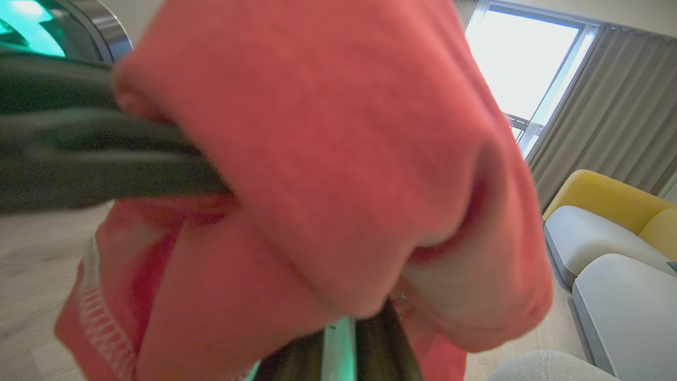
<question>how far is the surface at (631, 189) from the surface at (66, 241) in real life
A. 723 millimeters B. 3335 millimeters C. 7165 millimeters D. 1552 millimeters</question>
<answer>B</answer>
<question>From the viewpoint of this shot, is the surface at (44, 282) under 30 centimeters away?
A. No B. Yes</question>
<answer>A</answer>
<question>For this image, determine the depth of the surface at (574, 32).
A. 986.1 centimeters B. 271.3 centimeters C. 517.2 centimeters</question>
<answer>B</answer>
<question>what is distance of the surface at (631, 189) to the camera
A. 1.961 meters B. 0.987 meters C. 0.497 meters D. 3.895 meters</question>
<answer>A</answer>
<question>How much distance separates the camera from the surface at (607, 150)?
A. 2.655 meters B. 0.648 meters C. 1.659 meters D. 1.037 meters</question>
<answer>A</answer>
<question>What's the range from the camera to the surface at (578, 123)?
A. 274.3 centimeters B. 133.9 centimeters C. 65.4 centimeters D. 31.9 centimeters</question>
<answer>A</answer>
